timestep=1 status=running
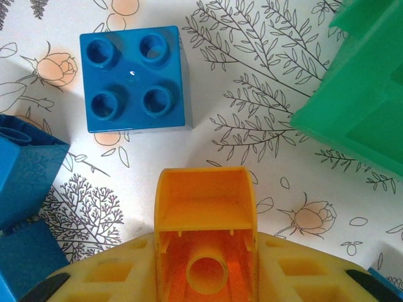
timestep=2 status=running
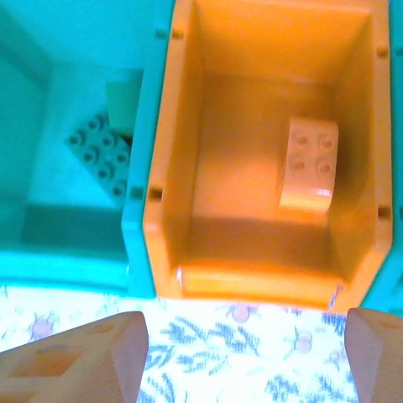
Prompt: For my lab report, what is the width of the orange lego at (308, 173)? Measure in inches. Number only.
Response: 1.2

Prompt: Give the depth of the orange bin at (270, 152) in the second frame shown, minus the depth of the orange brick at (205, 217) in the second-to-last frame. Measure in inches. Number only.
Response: 6.2

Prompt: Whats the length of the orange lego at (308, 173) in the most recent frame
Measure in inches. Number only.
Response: 2.3

